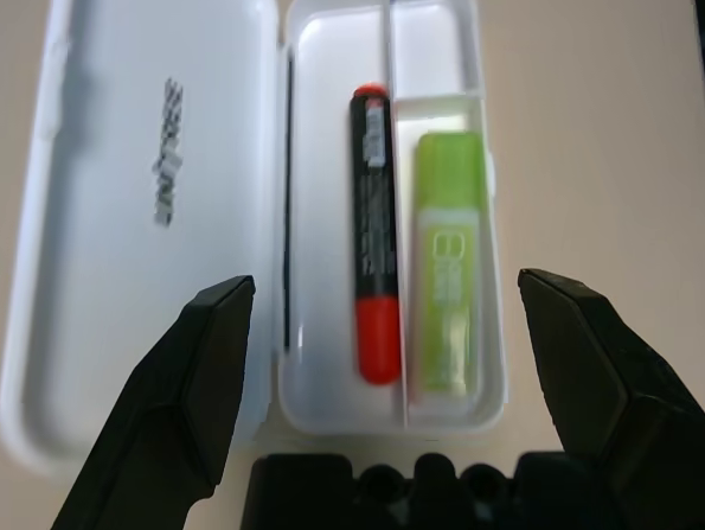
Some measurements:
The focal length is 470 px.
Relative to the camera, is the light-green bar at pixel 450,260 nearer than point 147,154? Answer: No.
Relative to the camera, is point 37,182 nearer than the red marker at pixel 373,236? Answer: Yes.
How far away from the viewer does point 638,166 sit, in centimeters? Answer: 19.8 centimeters.
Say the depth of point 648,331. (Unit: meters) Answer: 0.180 meters.
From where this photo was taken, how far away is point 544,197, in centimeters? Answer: 19.9 centimeters.
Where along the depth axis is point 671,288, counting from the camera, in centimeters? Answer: 18.4 centimeters.
